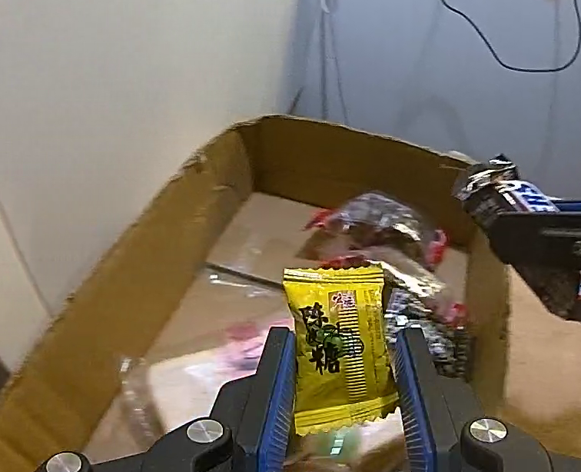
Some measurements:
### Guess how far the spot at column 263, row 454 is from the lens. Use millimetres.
around 76 mm

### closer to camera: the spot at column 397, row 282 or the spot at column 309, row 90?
the spot at column 397, row 282

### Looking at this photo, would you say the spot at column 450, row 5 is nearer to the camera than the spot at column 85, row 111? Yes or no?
no

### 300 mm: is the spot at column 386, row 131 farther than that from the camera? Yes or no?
yes

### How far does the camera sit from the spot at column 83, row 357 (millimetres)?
around 184 mm

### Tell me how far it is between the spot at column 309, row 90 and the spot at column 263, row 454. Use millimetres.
around 742 mm

